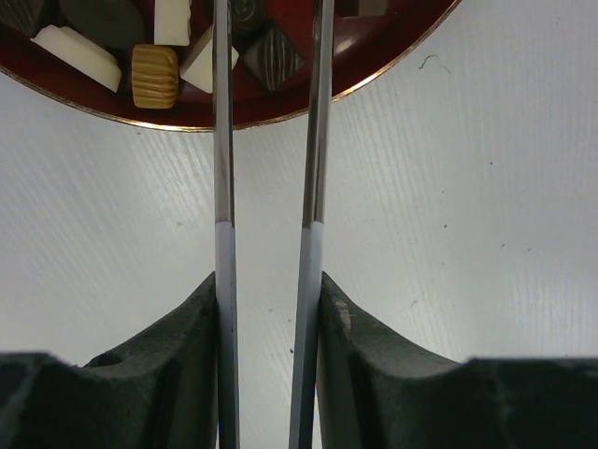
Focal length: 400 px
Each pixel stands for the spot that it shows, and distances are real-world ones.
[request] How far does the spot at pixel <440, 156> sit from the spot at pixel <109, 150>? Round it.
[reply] approx. 19 cm
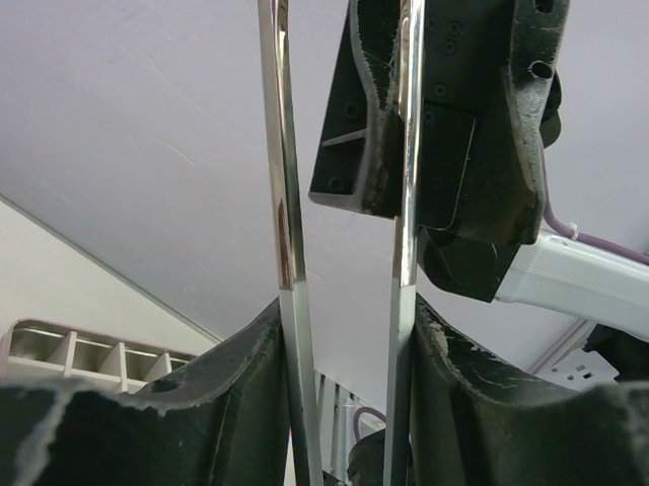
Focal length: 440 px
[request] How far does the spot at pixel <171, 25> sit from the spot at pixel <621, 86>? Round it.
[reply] approx. 62 cm
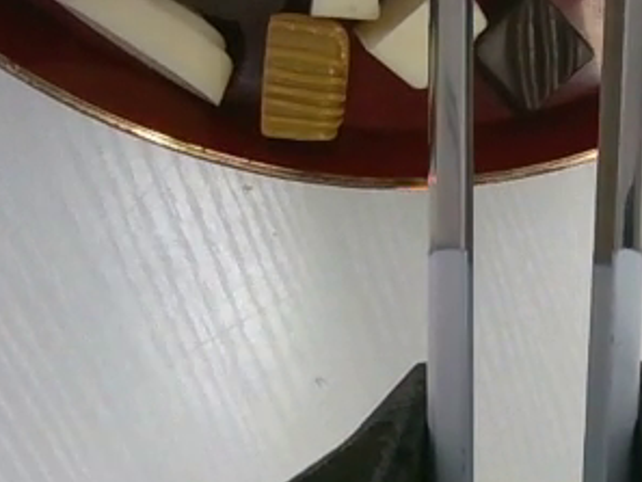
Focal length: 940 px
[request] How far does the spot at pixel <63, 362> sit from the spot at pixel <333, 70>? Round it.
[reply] approx. 11 cm
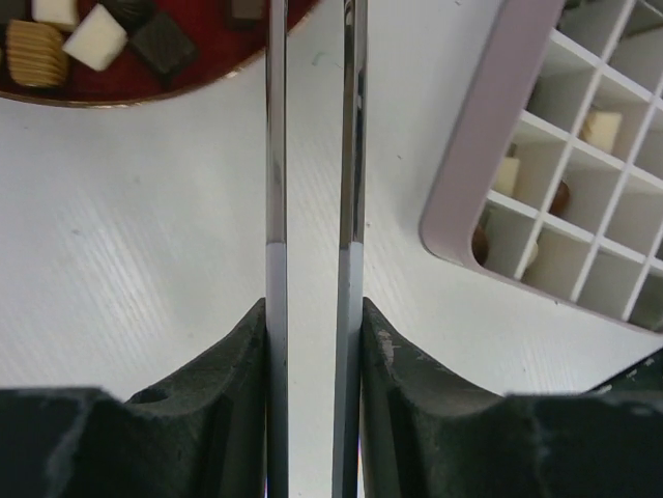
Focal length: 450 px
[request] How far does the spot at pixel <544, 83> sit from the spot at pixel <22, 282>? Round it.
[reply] approx. 33 cm
